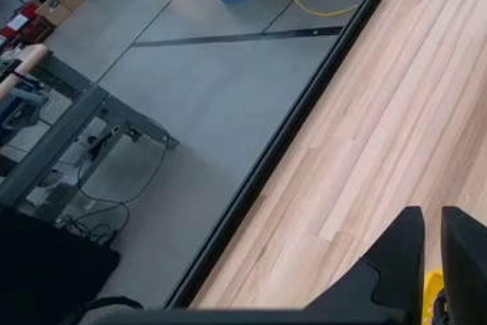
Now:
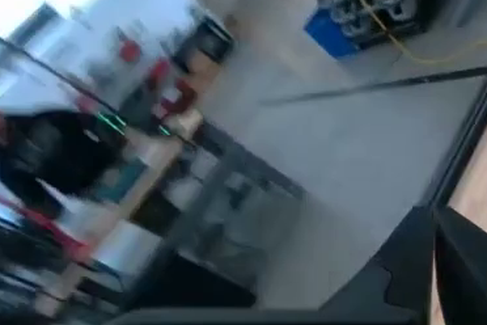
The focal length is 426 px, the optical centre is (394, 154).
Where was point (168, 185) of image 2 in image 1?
[5, 129]
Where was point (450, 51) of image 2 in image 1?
[343, 5]
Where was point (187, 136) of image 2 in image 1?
[22, 70]
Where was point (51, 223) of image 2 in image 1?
out of view
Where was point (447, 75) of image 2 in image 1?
[337, 29]
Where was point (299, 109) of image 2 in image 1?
[177, 53]
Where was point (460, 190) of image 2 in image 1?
[300, 136]
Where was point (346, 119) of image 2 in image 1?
[229, 68]
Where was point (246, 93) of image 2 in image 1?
[115, 30]
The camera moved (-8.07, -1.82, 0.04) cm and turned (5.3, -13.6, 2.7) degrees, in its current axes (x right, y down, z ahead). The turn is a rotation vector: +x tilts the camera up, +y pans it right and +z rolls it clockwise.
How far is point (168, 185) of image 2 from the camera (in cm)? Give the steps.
Same point in image 1: (5, 129)
Lens distortion: too large to triangulate
Depth by eye ≈ 337.8 cm
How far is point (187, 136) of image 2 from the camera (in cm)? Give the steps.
Same point in image 1: (22, 70)
Lens distortion: too large to triangulate
Depth by eye ≈ 229.7 cm
